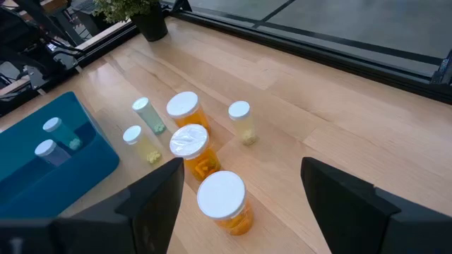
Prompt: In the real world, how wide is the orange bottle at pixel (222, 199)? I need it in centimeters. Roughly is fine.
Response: 4 centimeters

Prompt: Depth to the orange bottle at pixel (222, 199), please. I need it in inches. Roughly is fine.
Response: 8 inches

